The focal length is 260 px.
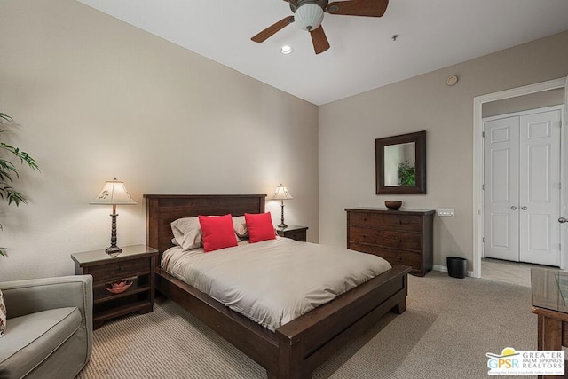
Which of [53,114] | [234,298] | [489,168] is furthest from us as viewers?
[489,168]

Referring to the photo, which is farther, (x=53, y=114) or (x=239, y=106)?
(x=239, y=106)

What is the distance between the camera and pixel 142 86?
288 cm

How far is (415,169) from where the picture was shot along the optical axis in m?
4.01

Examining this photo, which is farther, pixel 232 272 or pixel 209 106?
pixel 209 106

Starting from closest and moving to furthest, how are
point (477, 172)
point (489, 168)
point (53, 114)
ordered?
point (53, 114)
point (477, 172)
point (489, 168)

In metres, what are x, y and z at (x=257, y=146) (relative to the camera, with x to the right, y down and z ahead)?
(-0.42, -0.69, 4.12)

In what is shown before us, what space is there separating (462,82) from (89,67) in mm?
4591

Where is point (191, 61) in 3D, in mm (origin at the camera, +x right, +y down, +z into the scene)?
(-1199, -1652, 3297)

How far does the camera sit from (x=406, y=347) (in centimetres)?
192

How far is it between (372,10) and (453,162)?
2.59m

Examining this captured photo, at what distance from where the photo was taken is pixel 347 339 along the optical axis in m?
1.79

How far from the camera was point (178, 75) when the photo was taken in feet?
10.4

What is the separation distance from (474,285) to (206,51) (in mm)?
4545

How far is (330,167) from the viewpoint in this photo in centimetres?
513

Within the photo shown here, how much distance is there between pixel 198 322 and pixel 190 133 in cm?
221

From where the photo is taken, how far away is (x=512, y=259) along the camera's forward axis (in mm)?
4449

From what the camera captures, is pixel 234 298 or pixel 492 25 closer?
pixel 234 298

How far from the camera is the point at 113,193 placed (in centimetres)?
240

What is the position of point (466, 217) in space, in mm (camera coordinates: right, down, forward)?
(2559, 398, 3578)

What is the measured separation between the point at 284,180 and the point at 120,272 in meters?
2.86

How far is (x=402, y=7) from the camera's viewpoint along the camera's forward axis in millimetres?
2506

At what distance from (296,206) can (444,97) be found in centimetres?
290
